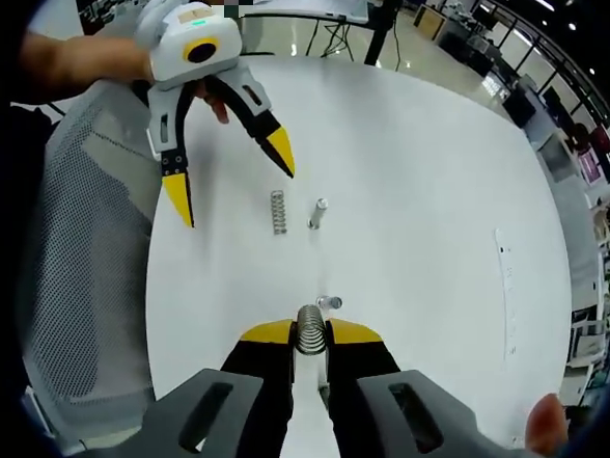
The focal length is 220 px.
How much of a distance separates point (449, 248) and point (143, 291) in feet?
1.485

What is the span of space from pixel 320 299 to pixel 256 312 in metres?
0.071

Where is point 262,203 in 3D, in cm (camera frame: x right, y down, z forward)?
(-5.2, -3.2, 26.9)

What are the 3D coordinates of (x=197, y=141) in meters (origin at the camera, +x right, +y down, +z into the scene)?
(-0.166, -0.135, 0.293)

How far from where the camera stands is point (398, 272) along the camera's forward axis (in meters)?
0.259

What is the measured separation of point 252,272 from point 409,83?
1.881 ft

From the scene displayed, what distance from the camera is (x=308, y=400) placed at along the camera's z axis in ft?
0.634

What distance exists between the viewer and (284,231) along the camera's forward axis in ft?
0.844

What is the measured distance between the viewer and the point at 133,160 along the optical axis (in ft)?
0.778

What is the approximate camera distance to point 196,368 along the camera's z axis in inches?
7.52

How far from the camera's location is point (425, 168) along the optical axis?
1.076 ft

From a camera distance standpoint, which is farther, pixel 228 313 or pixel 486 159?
pixel 486 159

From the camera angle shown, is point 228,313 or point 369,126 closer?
point 228,313

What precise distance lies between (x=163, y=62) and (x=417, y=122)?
445mm

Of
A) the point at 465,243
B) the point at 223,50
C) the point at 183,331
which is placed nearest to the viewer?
the point at 223,50

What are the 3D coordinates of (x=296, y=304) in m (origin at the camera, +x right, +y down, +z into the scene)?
(-0.010, 0.083, 0.232)

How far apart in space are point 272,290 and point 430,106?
20.68 inches

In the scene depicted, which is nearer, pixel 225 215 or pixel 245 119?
pixel 245 119

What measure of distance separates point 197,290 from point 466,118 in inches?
27.82

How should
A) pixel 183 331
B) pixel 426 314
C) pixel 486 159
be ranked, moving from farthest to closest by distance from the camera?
1. pixel 486 159
2. pixel 426 314
3. pixel 183 331

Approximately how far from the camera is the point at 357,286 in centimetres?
24.7

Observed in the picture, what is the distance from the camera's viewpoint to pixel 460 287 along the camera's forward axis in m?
0.262

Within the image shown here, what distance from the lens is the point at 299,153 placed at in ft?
0.994
